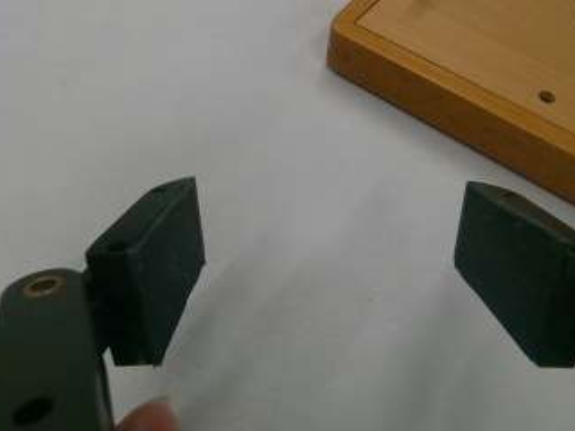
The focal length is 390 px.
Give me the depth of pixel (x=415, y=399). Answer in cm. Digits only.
11.0

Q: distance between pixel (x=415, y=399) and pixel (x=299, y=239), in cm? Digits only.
6.0

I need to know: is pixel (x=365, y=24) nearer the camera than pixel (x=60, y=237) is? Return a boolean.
false

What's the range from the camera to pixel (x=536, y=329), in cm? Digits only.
7.1

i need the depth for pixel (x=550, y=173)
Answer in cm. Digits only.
13.8

